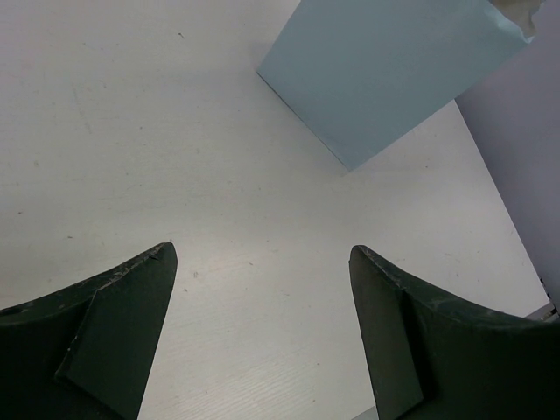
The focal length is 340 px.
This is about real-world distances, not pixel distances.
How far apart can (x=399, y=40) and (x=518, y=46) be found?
108 mm

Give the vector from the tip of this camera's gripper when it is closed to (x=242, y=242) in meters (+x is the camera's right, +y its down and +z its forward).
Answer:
(-0.031, 0.018, 0.256)

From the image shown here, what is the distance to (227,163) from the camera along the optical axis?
1.420ft

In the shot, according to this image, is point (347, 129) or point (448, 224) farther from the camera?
point (448, 224)

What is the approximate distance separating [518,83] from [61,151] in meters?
0.81

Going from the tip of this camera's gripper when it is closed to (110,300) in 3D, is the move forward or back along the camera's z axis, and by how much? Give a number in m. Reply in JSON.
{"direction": "back", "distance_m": 0.057}

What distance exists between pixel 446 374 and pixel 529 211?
31.46 inches

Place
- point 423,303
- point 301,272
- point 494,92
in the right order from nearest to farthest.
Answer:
point 423,303
point 301,272
point 494,92

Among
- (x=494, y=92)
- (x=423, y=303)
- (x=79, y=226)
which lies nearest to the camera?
(x=423, y=303)

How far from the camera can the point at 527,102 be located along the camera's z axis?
676mm

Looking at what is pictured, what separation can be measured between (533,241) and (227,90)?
676mm

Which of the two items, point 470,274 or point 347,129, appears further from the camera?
point 470,274

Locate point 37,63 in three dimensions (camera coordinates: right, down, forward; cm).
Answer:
(-25.6, -16.2, 36.8)

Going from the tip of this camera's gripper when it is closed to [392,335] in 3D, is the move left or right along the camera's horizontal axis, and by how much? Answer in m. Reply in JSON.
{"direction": "right", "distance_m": 0.039}

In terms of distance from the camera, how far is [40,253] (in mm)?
311

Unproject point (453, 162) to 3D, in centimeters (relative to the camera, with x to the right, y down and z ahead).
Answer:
(34.8, -9.9, 65.9)

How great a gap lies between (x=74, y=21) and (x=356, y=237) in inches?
17.65

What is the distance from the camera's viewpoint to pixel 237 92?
0.48 m

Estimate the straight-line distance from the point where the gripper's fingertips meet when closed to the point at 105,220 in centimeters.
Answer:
25.6

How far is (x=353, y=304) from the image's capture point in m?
0.45

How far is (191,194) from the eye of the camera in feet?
1.30

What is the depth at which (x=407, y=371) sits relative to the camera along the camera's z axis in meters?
0.09

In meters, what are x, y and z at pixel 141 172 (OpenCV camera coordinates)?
(-0.146, -0.045, 0.379)

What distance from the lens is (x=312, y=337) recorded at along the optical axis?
0.40 metres

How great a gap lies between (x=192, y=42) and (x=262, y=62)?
0.10 meters

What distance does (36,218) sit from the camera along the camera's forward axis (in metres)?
0.32

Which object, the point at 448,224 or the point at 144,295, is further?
the point at 448,224
